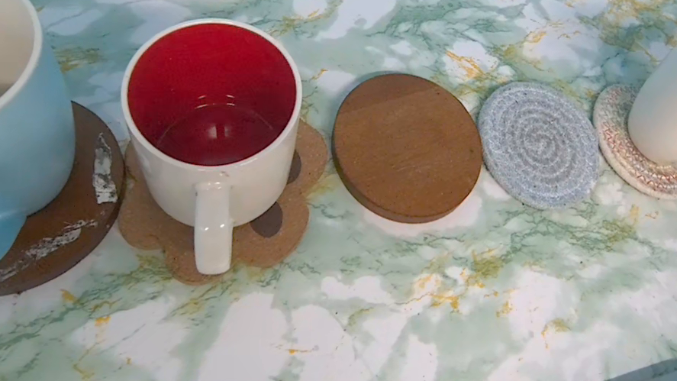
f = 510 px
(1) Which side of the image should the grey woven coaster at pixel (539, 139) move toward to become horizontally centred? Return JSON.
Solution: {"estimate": "left"}
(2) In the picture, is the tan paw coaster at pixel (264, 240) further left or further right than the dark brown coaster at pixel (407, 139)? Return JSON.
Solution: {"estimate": "left"}
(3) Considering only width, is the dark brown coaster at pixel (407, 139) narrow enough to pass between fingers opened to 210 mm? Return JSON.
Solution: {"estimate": true}
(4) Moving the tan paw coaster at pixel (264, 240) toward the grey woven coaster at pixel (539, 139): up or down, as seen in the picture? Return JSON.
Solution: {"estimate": "up"}
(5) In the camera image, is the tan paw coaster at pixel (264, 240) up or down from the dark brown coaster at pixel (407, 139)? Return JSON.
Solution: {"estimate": "down"}
